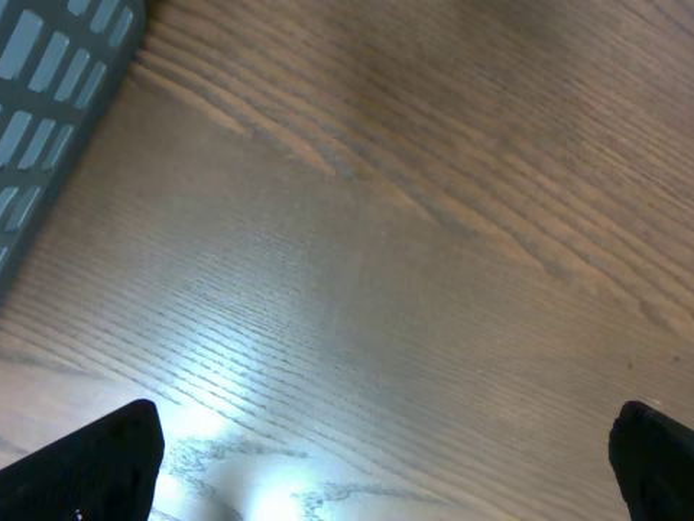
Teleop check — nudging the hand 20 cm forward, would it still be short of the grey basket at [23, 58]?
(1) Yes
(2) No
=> 2
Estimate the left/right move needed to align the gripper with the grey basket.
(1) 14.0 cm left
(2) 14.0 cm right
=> 1
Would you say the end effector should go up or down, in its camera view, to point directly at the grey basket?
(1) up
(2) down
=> 1
